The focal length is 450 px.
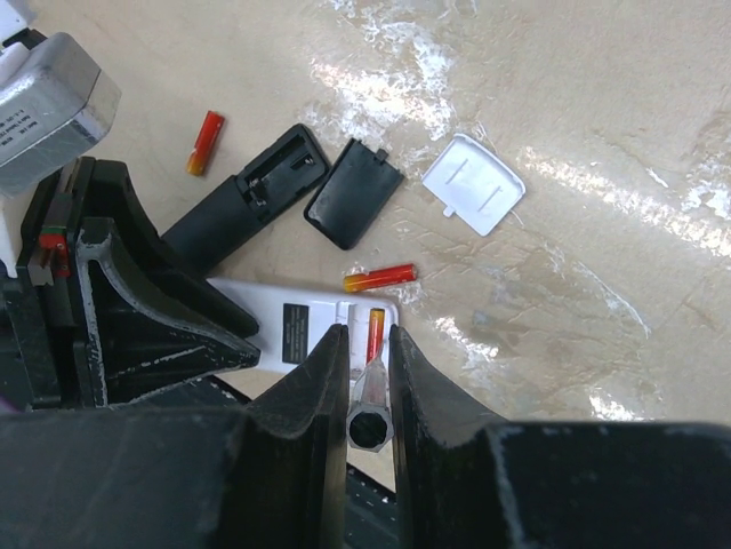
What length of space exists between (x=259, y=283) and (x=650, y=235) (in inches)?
8.60

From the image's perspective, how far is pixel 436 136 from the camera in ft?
0.824

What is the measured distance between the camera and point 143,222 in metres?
0.216

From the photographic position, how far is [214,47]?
11.49 inches

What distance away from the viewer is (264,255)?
0.293 m

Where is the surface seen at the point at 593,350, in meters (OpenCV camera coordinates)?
(0.115, 0.036, 0.235)

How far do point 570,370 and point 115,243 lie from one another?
22.5 centimetres

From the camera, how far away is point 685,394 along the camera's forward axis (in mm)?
223

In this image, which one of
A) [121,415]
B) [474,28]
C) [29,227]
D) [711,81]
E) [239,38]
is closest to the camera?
[121,415]

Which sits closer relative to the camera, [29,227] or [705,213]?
[29,227]

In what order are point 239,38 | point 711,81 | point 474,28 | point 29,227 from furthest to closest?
point 239,38
point 474,28
point 711,81
point 29,227

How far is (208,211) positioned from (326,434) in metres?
0.252

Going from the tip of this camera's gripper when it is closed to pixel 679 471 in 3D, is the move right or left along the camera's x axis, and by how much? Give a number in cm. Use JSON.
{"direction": "right", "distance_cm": 2.3}

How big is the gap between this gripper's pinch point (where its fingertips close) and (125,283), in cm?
10.3

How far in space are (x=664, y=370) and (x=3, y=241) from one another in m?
0.286

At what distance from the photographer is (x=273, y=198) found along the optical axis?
278mm

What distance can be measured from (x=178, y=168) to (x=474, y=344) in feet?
0.754

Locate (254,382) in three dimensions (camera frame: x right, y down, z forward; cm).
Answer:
(-8.2, 6.9, 30.5)

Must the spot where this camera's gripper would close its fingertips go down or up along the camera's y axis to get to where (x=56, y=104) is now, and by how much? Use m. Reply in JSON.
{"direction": "up", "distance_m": 0.069}

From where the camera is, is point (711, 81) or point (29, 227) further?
point (711, 81)

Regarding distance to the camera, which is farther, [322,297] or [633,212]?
[322,297]

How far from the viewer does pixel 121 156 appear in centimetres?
32.4

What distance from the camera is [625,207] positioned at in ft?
0.736

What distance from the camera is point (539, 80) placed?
0.232m

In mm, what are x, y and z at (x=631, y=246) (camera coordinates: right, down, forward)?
(129, -18, 225)

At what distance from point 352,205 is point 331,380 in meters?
0.181

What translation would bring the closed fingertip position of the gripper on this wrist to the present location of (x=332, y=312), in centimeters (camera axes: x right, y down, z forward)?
(-2.3, 0.0, 11.4)
